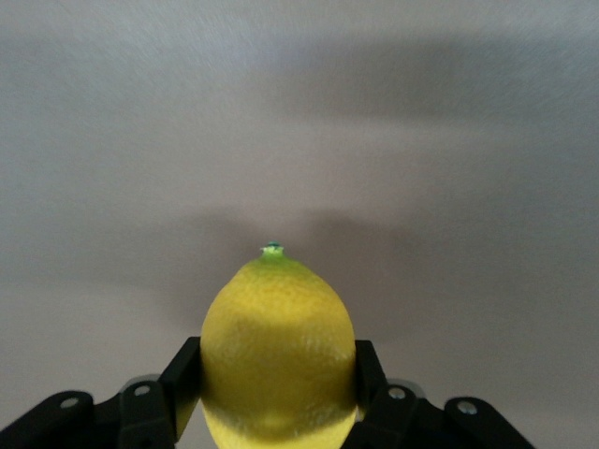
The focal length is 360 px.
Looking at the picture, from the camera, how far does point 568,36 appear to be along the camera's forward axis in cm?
13.4

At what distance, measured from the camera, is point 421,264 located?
18.0 centimetres

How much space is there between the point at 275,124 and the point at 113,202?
87mm

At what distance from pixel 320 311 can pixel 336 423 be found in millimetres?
39

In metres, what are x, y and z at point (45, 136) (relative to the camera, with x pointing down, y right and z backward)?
(-0.042, -0.116, -0.162)

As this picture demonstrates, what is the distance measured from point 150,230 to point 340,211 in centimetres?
9.4

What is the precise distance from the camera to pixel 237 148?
15.9cm

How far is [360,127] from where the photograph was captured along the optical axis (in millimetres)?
153

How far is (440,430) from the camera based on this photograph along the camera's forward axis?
10.3 centimetres

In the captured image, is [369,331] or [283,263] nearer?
[283,263]

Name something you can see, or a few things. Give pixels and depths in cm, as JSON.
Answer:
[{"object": "lemon", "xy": [277, 351], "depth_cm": 12.4}]

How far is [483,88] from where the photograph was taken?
0.143 metres

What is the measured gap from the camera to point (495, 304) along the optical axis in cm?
18.8

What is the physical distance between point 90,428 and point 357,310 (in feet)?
0.424

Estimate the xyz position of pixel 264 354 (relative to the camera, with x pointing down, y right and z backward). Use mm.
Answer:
(43, -13, -124)

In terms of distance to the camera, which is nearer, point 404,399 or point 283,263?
point 404,399

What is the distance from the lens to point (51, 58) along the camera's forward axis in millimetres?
148

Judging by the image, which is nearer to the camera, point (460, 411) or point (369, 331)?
point (460, 411)
